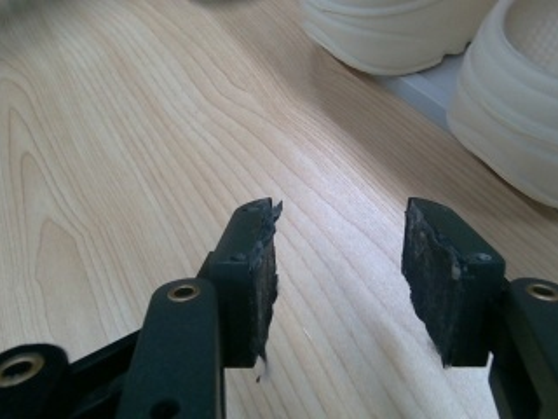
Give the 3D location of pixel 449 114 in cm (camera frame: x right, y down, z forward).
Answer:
(7.2, -4.0, 15.5)

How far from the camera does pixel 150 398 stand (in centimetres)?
5.0

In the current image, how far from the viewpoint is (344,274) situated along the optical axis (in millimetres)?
158

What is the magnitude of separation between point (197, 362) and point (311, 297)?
10.5cm

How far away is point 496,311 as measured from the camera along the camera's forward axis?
70 mm

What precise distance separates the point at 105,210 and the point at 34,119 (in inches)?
4.09

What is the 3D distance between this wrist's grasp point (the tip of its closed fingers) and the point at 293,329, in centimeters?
5.9

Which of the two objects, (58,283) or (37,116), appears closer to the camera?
(58,283)

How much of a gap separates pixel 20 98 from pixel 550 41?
0.312m

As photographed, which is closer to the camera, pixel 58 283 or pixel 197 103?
pixel 58 283

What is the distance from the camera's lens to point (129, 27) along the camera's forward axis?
29.2 centimetres

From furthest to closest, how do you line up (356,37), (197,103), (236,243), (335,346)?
1. (197,103)
2. (356,37)
3. (335,346)
4. (236,243)

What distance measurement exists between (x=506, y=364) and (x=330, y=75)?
7.42 inches

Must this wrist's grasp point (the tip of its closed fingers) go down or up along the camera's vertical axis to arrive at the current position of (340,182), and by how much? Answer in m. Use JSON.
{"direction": "up", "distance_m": 0.019}

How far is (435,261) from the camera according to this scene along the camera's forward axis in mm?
81

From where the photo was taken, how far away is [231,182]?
19.6 centimetres

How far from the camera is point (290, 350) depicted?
0.147 metres

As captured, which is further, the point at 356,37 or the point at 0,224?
the point at 0,224

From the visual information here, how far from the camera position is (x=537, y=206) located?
0.506ft

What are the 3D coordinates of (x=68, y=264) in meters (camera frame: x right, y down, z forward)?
(-0.101, 0.027, 0.192)

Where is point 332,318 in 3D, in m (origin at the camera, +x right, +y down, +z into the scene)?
(0.021, 0.043, 0.150)

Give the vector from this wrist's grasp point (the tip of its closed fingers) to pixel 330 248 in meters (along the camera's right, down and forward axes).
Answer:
(0.005, 0.011, 0.054)

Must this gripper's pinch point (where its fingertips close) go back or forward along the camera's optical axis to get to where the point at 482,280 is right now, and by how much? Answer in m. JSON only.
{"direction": "back", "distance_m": 0.042}

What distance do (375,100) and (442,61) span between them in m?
0.039

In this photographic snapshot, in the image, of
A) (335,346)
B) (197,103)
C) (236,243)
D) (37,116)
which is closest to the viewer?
(236,243)

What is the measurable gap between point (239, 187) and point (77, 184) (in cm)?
9.5

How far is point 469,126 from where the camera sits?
0.139 m
